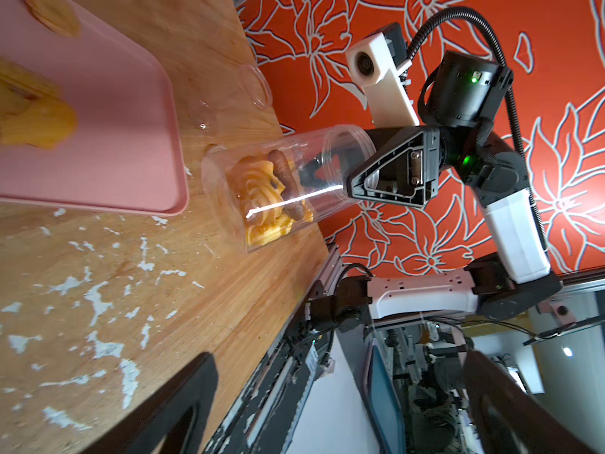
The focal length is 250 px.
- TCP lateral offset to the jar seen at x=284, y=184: 3.6cm left
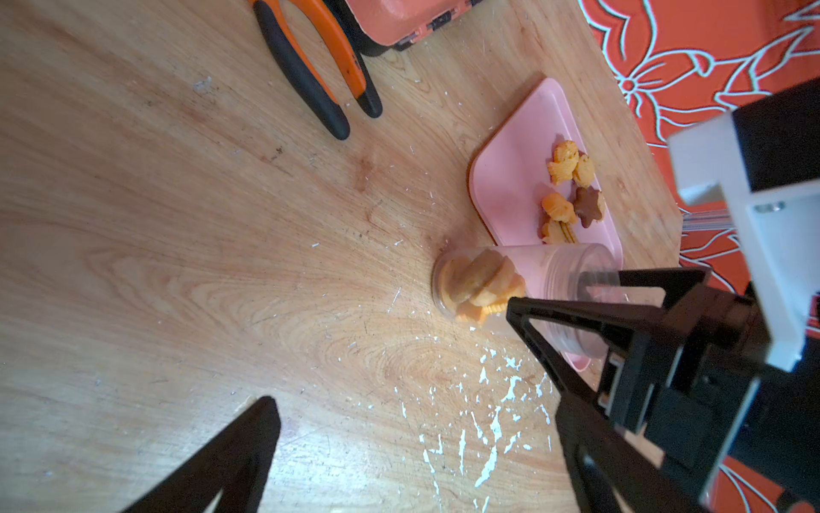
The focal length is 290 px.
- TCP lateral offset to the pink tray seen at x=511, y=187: 10.7cm right
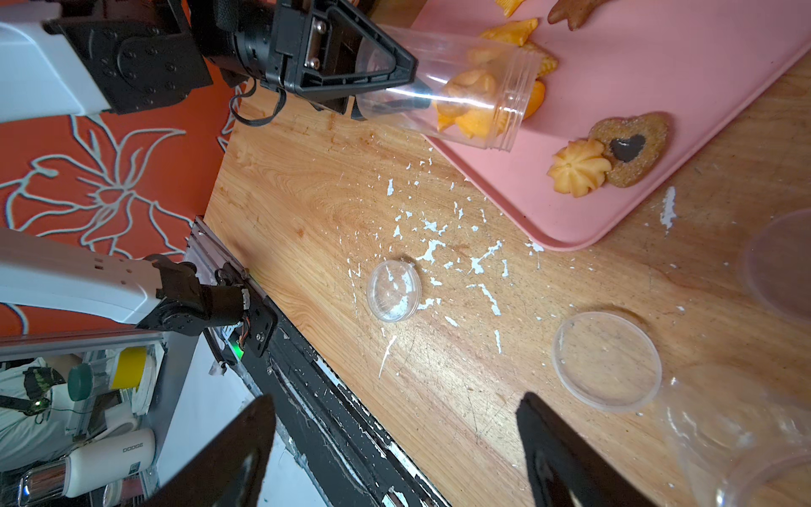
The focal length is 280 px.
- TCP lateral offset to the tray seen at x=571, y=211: 14.4cm right
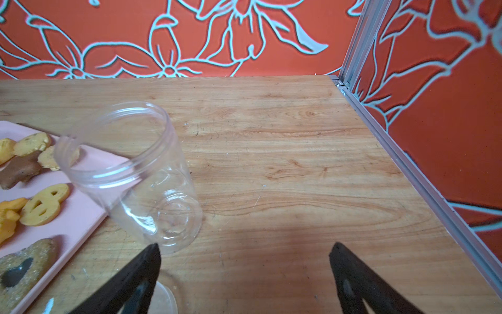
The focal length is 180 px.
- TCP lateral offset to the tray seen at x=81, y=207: 18.8cm left
